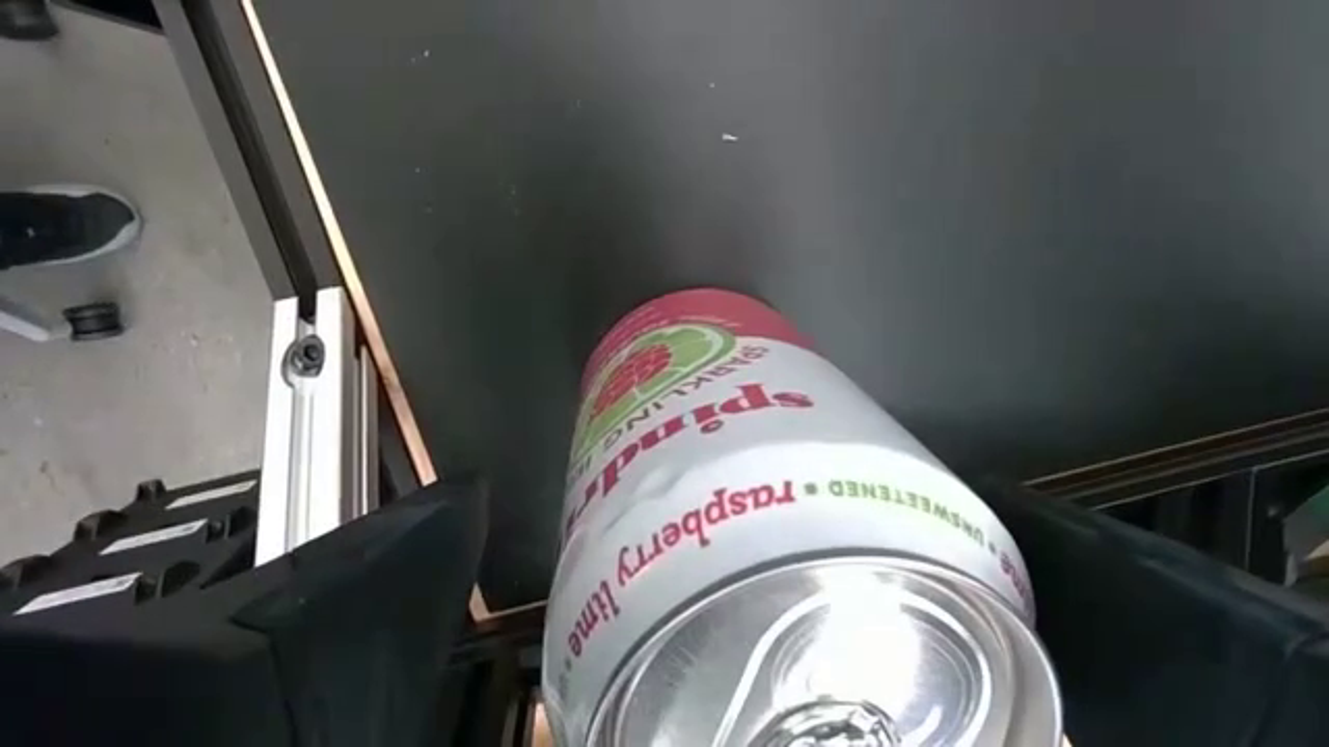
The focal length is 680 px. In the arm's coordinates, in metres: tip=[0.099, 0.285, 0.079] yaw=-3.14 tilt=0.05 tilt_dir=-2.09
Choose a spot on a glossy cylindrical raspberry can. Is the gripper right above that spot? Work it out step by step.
Glossy cylindrical raspberry can: pixel (779, 542)
Going straight down, the gripper lands at: (732, 491)
Offset right in the picture ≈ 0.001 m
Offset up in the picture ≈ 0.010 m (measured parallel to the ground, though from here the point appears below the landing spot)
Picture right, in the arm's axes = (cos(yaw), sin(yaw)) = (cos(-3.14), sin(-3.14)) = (-1.000, -0.002)
Picture up, in the arm's axes = (-sin(yaw), cos(yaw)) = (0.002, -1.000)
Move = offset right * picture right + offset up * picture up = 0.001 * (-1.000, -0.002) + 0.010 * (0.002, -1.000) = (-0.001, -0.010) m
Target = tip + move = (0.099, 0.285) + (-0.001, -0.010) = (0.098, 0.275) m
Distance to move = sqrt((-0.001)^2 + (-0.010)^2) = 0.010 m
Lined up (within 0.02 m)? 0.010 < 0.02, so yes
